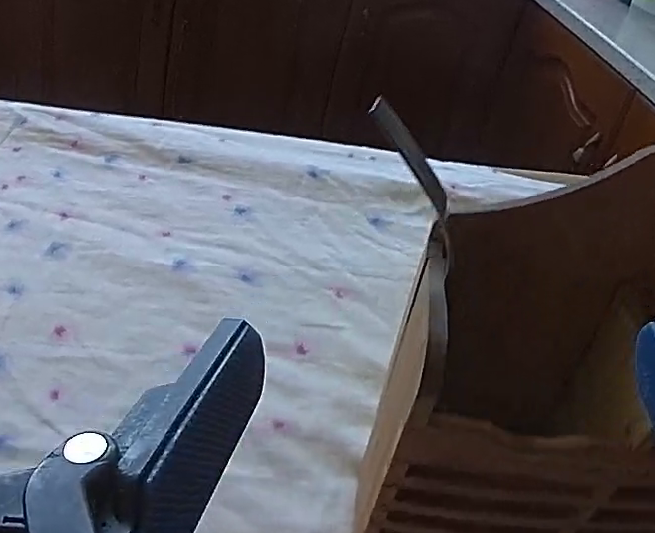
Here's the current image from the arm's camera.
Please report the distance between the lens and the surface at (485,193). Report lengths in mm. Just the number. 478
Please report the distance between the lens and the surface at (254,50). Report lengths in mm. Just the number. 1197
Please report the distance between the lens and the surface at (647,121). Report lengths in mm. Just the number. 757
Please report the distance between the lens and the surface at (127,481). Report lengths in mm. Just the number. 78
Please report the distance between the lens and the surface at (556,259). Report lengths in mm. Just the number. 195
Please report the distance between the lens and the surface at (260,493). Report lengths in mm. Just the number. 259
